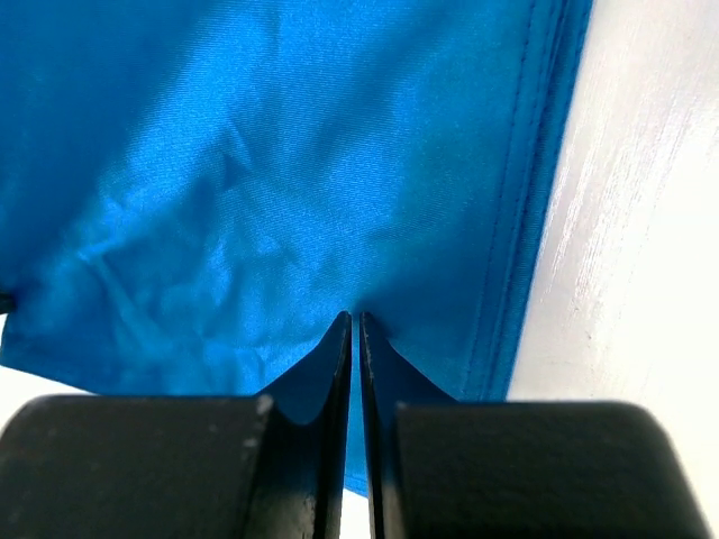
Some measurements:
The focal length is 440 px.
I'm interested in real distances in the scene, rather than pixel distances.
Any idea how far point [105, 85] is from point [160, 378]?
about 5.1 in
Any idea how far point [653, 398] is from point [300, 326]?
about 4.6 in
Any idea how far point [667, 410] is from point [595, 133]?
about 3.3 in
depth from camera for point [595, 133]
about 4.5 in
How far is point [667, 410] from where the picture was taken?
about 5.0 in
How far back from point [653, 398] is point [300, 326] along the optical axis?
about 1.4 in
